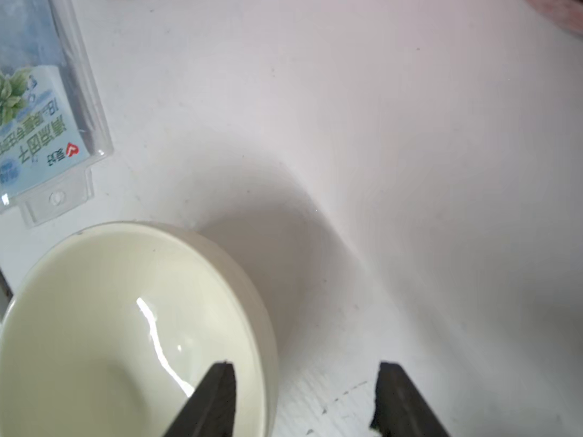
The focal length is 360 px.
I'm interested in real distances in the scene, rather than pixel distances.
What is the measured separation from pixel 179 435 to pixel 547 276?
0.537ft

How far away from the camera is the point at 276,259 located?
190 millimetres

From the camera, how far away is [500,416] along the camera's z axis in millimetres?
170

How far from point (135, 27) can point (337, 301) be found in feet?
0.610

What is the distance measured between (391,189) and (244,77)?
0.096 m

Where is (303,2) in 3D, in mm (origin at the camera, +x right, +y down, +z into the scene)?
(7, -109, 184)

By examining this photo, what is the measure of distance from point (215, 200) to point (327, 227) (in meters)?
0.062

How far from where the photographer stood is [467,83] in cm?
16.8

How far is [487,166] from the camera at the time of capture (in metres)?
0.167

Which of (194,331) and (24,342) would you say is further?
(194,331)

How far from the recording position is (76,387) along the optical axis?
180 millimetres

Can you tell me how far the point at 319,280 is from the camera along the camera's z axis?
18.6cm

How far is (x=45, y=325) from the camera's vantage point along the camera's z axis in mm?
165

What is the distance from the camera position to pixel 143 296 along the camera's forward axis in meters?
0.191

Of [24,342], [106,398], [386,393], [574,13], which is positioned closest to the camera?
[386,393]

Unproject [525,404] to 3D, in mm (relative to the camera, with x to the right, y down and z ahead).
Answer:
(104, 76, 167)

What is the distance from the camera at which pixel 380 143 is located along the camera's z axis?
0.581 ft

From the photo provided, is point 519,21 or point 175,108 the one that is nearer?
point 519,21

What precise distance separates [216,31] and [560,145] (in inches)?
7.14

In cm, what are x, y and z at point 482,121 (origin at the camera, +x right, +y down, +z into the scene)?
(9.1, -4.3, 16.7)

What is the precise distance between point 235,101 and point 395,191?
9.6 cm

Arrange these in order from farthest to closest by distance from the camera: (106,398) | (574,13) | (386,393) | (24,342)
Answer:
1. (106,398)
2. (24,342)
3. (574,13)
4. (386,393)
